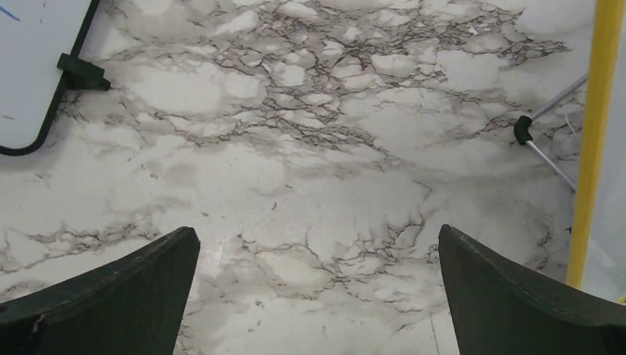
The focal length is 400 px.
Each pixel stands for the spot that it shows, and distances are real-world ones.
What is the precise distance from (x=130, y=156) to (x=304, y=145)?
5.67 inches

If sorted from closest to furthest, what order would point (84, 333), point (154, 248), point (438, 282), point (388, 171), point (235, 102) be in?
point (84, 333) < point (154, 248) < point (438, 282) < point (388, 171) < point (235, 102)

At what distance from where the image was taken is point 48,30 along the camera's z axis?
0.33 meters

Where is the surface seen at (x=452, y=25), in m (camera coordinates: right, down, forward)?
(0.129, -0.141, 0.364)

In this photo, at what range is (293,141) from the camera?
33.8 cm

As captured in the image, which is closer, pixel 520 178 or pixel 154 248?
pixel 154 248

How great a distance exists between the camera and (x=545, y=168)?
12.77 inches

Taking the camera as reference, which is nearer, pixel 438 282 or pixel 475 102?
pixel 438 282

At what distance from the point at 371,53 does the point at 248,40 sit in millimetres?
112

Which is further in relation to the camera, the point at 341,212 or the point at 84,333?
the point at 341,212

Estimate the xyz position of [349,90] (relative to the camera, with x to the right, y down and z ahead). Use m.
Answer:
(0.032, -0.076, 0.349)

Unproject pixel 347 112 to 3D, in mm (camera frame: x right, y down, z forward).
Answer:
(30, -56, 344)

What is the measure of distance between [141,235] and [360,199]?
6.91 inches

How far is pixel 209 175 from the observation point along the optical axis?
0.33 m

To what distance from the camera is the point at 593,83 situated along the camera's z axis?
0.13m

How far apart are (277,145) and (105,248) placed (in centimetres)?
15.6

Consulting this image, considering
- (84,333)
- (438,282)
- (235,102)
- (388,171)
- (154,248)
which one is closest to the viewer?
(84,333)

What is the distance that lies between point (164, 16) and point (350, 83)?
18.3cm

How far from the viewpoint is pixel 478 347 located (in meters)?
0.11

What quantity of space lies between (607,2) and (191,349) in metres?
0.31

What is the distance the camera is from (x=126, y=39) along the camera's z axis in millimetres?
370

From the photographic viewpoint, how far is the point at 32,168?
0.34 meters

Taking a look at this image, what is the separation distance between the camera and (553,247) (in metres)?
0.31
